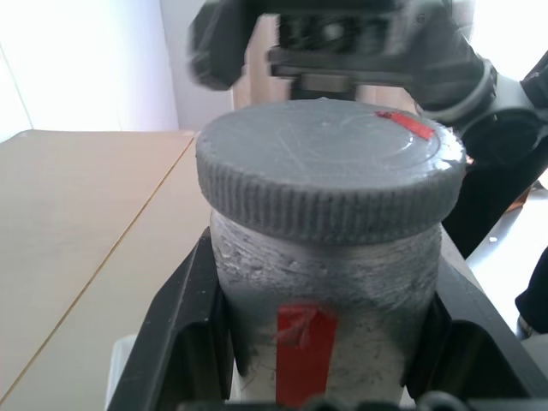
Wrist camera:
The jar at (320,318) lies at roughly 0.06 m from the camera.
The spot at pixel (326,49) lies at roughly 0.14 m from the camera.
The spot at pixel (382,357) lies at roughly 0.06 m from the camera.
